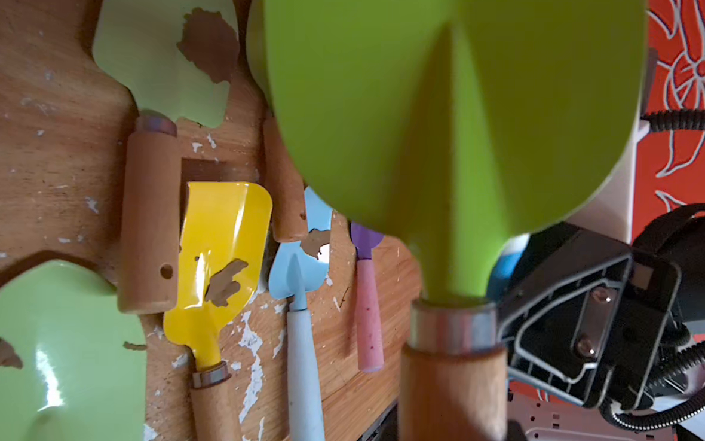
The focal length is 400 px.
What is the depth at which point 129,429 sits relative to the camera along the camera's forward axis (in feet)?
0.758

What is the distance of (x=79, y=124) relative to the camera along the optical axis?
8.34 inches

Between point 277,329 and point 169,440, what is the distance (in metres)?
0.094

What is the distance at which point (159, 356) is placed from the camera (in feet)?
0.829

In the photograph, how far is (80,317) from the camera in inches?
8.28

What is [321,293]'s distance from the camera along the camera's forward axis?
378 millimetres

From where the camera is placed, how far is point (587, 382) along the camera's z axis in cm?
16.4

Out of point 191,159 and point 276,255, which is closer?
point 191,159

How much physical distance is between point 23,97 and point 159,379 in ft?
0.470

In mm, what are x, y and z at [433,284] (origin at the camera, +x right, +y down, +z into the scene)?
(16, 11, 76)

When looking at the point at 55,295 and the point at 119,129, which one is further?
the point at 119,129

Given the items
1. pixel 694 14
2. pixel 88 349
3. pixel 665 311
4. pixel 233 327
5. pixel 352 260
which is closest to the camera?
pixel 665 311

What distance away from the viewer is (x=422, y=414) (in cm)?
7.1

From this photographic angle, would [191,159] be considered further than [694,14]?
No

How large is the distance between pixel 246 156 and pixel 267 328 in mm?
119

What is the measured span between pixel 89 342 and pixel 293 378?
0.485 feet

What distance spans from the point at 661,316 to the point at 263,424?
0.280 meters

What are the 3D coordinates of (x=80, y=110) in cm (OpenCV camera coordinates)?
(-11.7, -4.6, 21.2)

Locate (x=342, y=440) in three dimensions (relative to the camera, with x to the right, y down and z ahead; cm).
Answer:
(-0.5, 20.7, 42.0)

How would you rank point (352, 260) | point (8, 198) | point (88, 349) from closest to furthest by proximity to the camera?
1. point (8, 198)
2. point (88, 349)
3. point (352, 260)

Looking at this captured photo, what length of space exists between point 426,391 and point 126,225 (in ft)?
0.592

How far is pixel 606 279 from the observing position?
0.157m

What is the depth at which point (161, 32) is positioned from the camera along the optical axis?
0.779 ft
